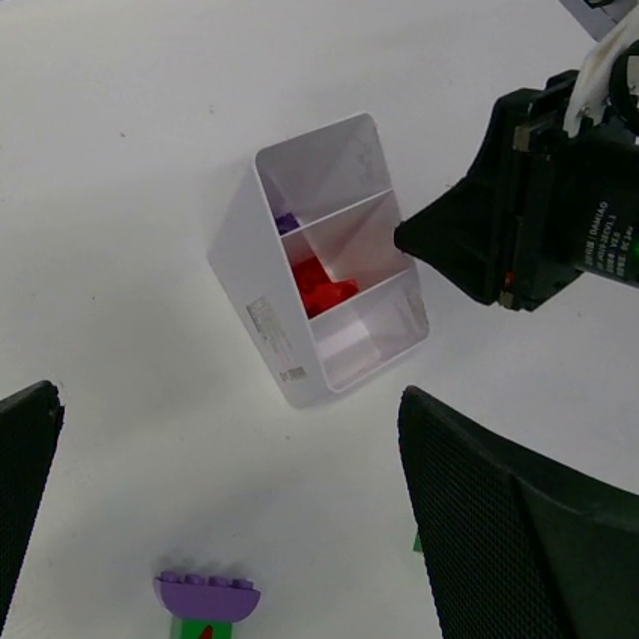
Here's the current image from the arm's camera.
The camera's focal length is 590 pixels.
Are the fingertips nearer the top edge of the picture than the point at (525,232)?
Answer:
no
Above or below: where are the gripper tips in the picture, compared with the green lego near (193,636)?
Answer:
above
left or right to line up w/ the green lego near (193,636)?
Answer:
left
